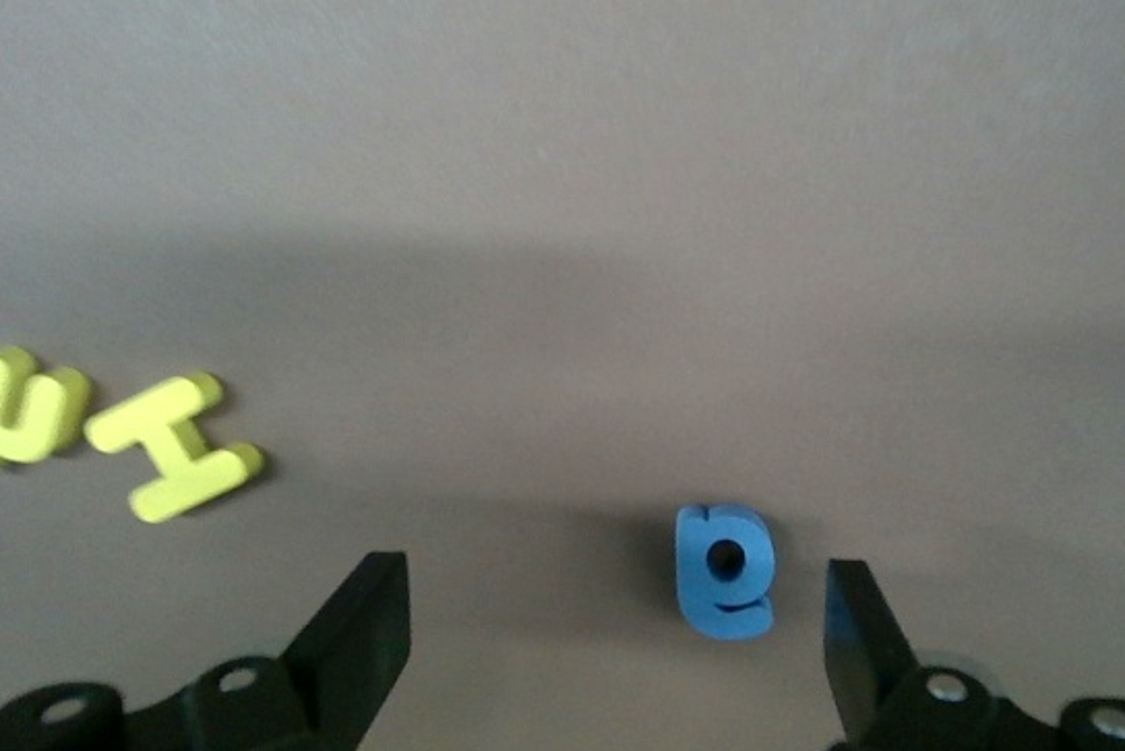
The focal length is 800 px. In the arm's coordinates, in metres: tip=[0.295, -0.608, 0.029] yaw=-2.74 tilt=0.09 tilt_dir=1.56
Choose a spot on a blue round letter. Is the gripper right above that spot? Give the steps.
Blue round letter: pixel (722, 572)
Where the gripper would land: (632, 526)
Gap right in the picture ≈ 0.023 m
Gap up in the picture ≈ -0.009 m
Picture right, in the arm's axes = (cos(yaw), sin(yaw)) = (cos(-2.74), sin(-2.74)) = (-0.920, -0.391)
Picture up, in the arm's axes = (-sin(yaw), cos(yaw)) = (0.391, -0.920)
Move = gap right × picture right + gap up × picture up = 0.023 × (-0.920, -0.391) + (-0.009) × (0.391, -0.920) = (-0.025, -0.001) m
New position = tip + move = (0.295, -0.608) + (-0.025, -0.001) = (0.270, -0.609) m
Distance to move = √((-0.025)² + (-0.001)²) = 0.025 m
Lined up (within 0.02 m)? 0.025 ≥ 0.02, so no
